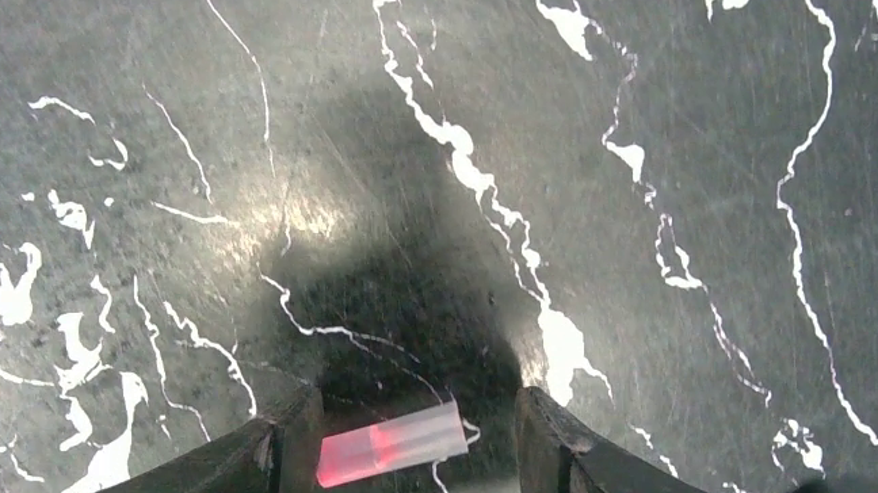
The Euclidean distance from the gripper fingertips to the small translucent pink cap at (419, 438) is 0.01 m.
